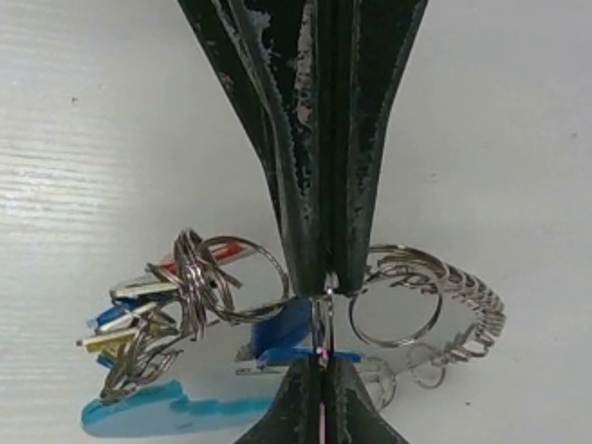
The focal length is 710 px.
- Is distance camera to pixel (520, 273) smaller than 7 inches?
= no
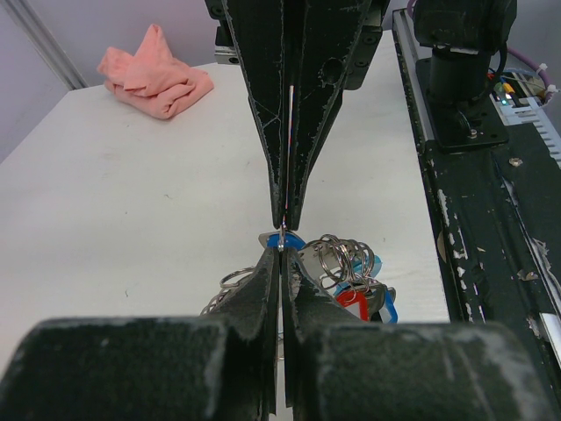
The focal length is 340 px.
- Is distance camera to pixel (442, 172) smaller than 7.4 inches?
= no
